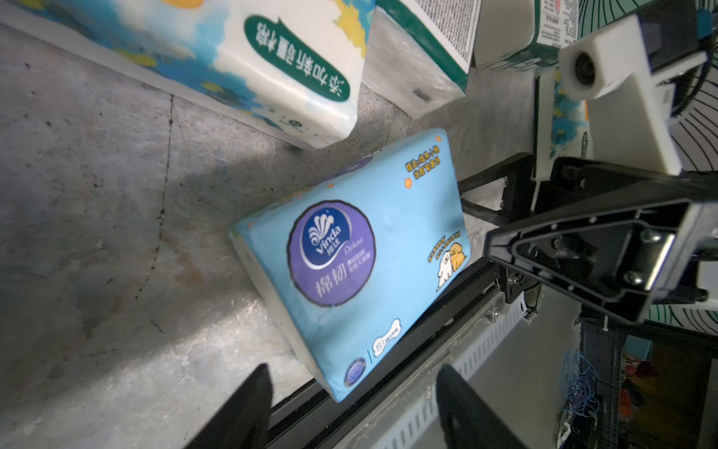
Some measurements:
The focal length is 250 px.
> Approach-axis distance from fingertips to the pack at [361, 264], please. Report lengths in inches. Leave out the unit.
1.8
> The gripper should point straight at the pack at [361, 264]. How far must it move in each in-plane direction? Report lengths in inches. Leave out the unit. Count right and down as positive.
[0.2, -0.6]
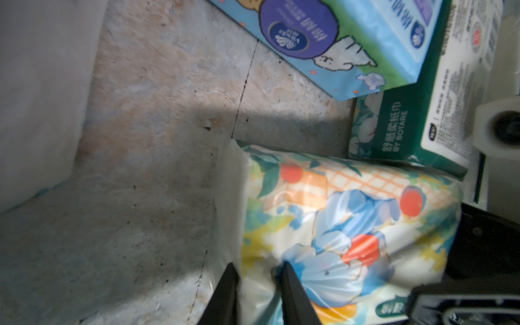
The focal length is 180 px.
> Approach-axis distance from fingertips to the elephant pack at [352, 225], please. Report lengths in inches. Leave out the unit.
0.3
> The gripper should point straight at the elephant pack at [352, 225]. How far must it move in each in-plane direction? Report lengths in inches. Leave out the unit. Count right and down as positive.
[1.9, -0.8]
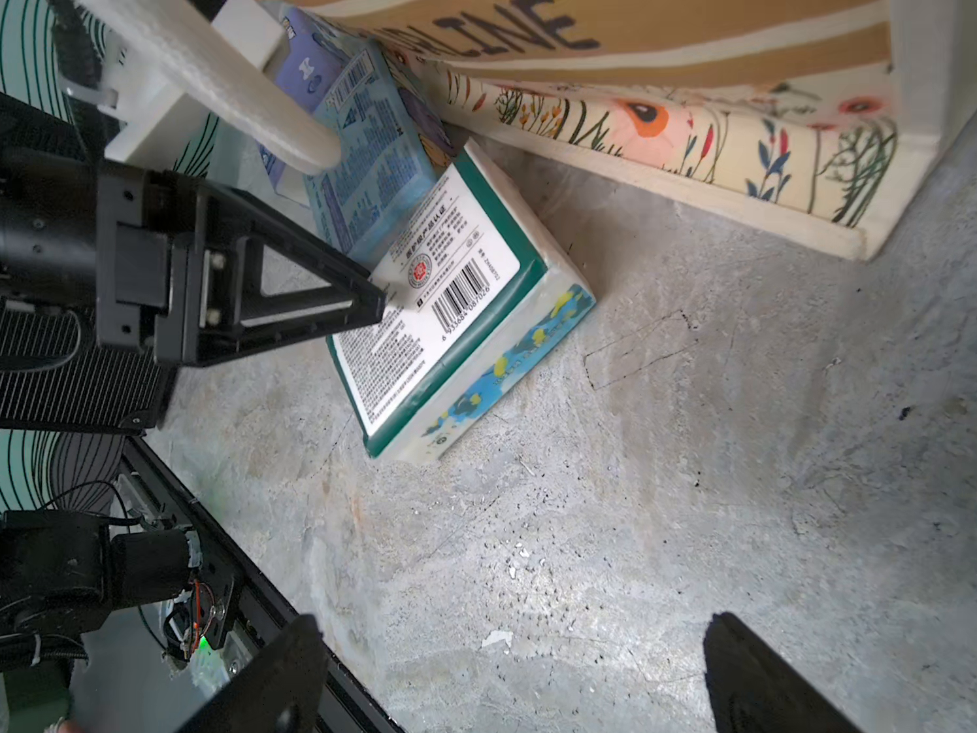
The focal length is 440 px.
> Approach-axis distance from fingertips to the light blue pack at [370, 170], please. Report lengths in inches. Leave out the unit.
9.5
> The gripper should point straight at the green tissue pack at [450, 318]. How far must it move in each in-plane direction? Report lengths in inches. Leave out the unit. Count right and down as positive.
[-1.1, -0.8]
